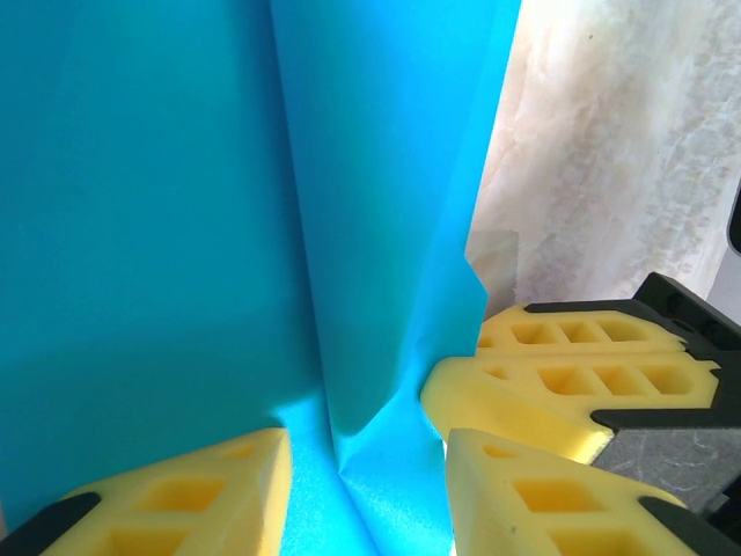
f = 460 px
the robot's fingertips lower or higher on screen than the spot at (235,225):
lower
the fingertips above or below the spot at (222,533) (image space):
above
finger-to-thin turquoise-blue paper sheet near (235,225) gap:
5.3 centimeters
